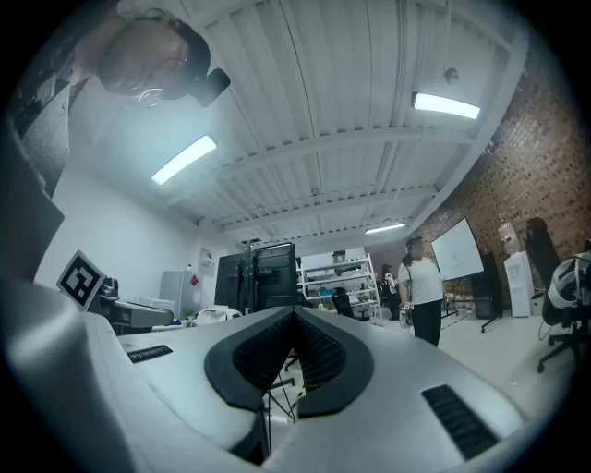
Roughly how much farther back than the spot at (x=363, y=221) is the spot at (x=308, y=249)? Round it.
69 centimeters
What is the distance between the camera and the spot at (x=269, y=254)? Round it.
171 centimeters
How far does the spot at (x=422, y=228) lie from the point of view of this shot? Round it.
325 centimeters
For this image, is the spot at (x=355, y=150) less than 100 centimeters away from the camera?
No
